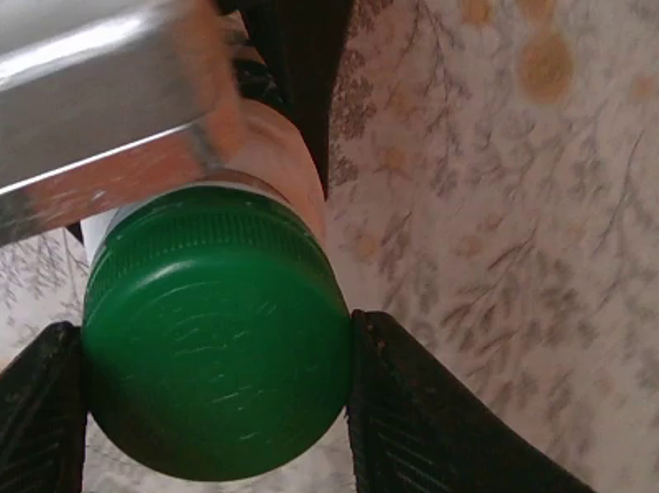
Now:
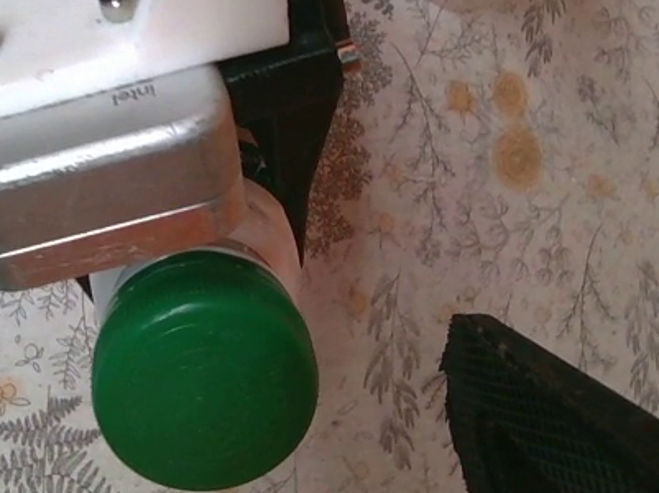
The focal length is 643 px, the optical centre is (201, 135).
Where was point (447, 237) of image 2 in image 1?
[465, 165]
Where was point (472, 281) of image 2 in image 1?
[494, 208]
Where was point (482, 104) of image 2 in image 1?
[502, 11]
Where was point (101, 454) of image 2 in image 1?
hidden
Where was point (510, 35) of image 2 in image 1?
out of view
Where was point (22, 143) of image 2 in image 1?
moved
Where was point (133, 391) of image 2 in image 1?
moved
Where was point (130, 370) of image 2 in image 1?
moved
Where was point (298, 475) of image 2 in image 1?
hidden
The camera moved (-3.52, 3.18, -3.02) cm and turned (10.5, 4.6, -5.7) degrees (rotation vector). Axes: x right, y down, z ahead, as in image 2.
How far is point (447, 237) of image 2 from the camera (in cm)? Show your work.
Match in image 1: (465, 165)
Lens distortion: small
Corrected for the turn = (465, 165) rotated by (-10.5, -4.6, 5.7) degrees = (403, 307)
Shift in y = 307 - 237 = 70 px
Pixels from centre = 307 - 135 = 172 px
Depth = (focal length * move down - pixels from centre * move ahead) / shift = (643 * 3.18 - 172 * (-3.02)) / 70 = (2044.74 - (-519.44)) / 70 = 2564.18 / 70 = 36.6 cm
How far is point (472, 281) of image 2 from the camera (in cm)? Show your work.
Match in image 1: (494, 208)
Lens distortion: small
Corrected for the turn = (494, 208) rotated by (-10.5, -4.6, 5.7) degrees = (430, 354)
Shift in y = 354 - 281 = 73 px
Pixels from centre = 354 - 135 = 219 px
Depth = (focal length * move down - pixels from centre * move ahead) / shift = (643 * 3.18 - 219 * (-3.02)) / 73 = (2044.74 - (-661.38)) / 73 = 2706.12 / 73 = 37.1 cm
